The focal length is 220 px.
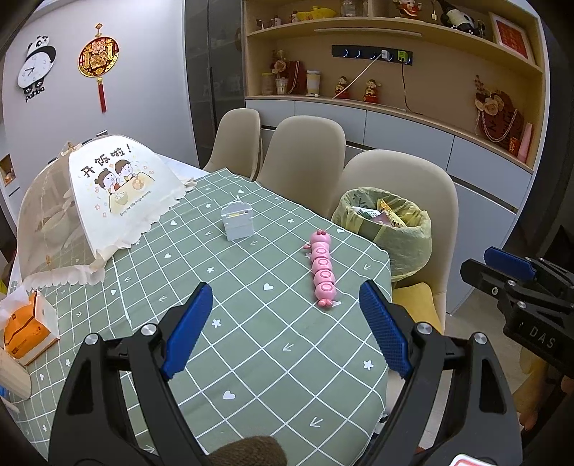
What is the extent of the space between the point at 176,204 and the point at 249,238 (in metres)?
0.264

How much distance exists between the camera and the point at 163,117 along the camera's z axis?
1.607 m

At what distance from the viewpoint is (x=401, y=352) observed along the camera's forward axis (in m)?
0.062

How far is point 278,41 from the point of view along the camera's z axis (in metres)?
1.150

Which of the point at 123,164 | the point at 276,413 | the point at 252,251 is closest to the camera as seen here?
the point at 276,413

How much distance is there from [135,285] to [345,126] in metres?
1.053

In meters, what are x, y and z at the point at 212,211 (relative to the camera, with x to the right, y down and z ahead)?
(-0.174, -0.042, 0.512)

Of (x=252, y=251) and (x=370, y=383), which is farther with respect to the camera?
(x=252, y=251)

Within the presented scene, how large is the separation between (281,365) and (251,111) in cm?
135.8

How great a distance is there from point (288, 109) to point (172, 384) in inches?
50.61

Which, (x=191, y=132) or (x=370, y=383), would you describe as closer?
(x=370, y=383)

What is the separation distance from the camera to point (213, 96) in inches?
58.26

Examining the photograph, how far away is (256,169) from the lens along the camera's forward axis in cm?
127.6

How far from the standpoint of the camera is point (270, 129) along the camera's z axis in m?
1.279

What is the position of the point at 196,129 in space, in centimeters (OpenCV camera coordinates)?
(-84.3, -95.5, 183.6)

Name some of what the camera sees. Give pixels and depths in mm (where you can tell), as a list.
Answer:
- beige chair [405, 179]: 542 mm
- pink caterpillar toy [323, 269]: 341 mm
- mesh food cover [90, 201]
- small grey box [238, 224]: 414 mm
- lined trash bin [391, 233]: 395 mm
- tabletop [250, 358]: 245 mm

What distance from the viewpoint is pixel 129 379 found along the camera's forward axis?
0.635 feet

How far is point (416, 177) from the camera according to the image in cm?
53.0
